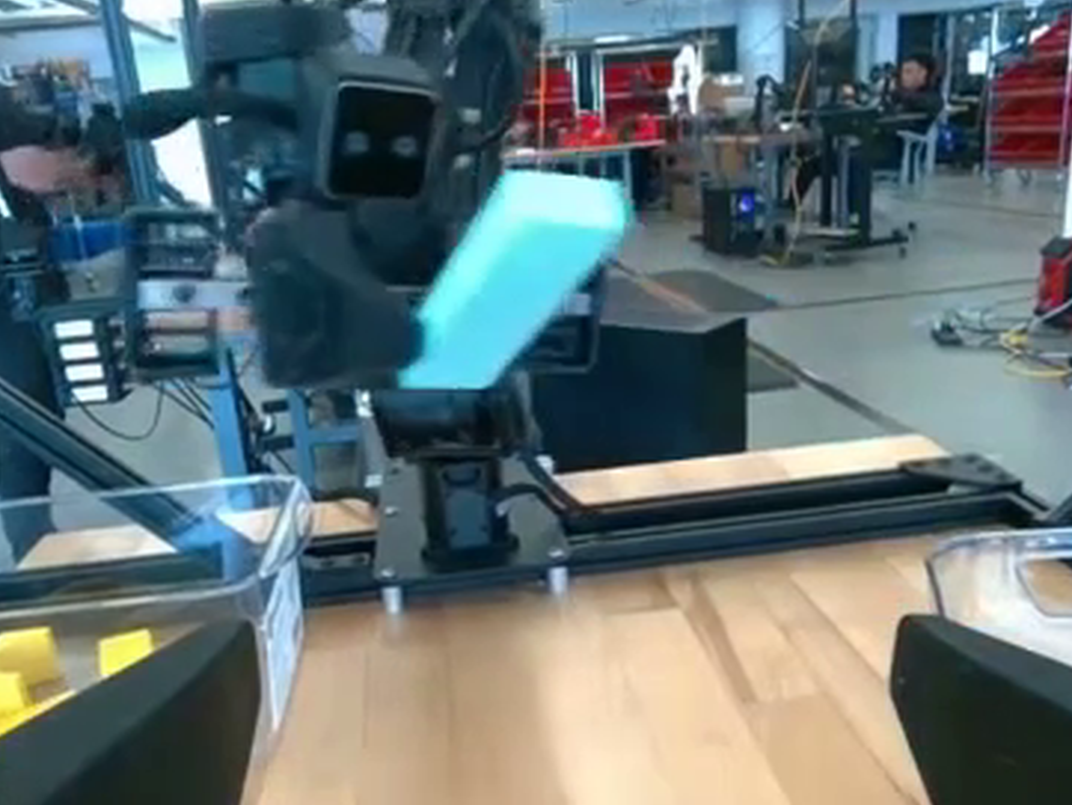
the teal block at pixel [547, 230] est. width:
3.6 cm.
lens-to-teal block at pixel [547, 230] distance:
27.2 cm.
